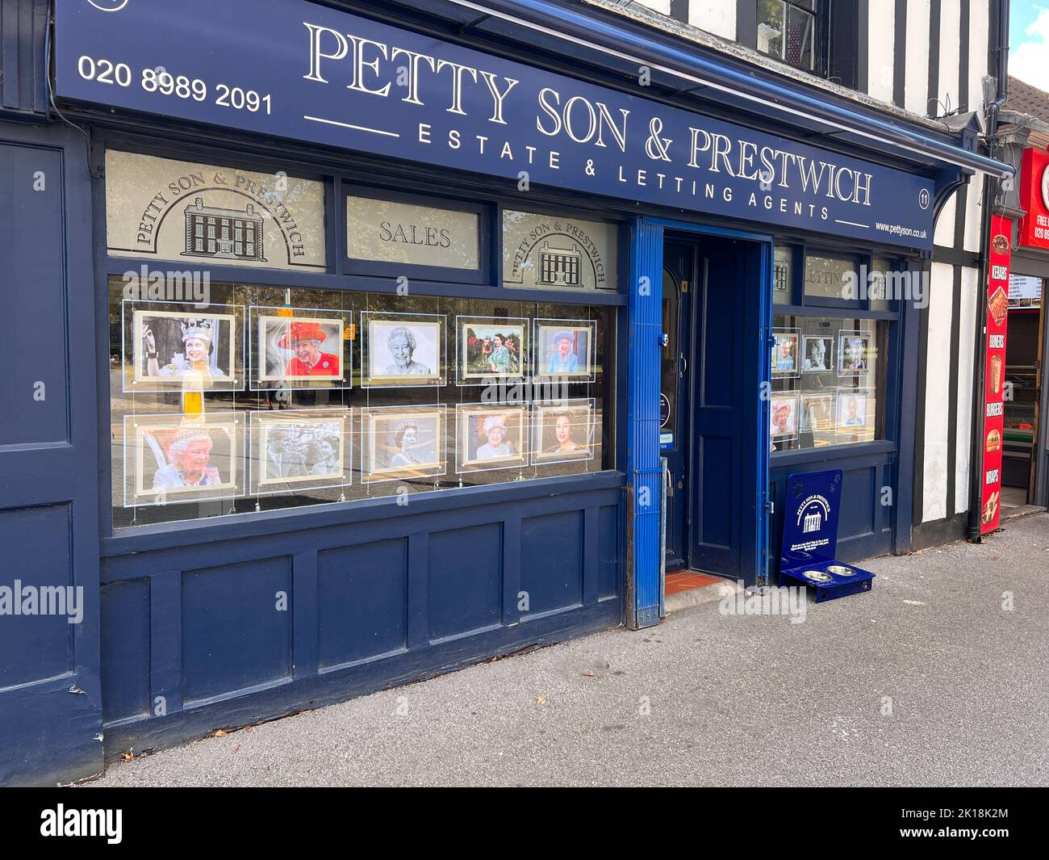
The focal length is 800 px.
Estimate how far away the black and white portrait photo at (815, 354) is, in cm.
691.8
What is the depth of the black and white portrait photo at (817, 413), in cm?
694.1
